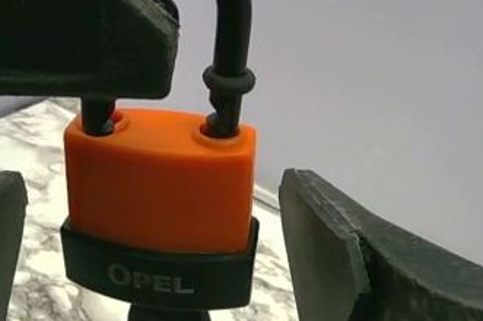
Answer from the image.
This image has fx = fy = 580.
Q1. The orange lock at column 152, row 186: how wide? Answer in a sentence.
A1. The breadth of the orange lock at column 152, row 186 is about 0.038 meters.

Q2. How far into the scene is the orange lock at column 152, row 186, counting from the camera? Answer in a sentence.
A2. From where the picture was taken, the orange lock at column 152, row 186 is about 0.115 meters away.

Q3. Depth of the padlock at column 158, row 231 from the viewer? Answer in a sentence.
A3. Seen from the camera, the padlock at column 158, row 231 lies at a depth of 0.119 meters.

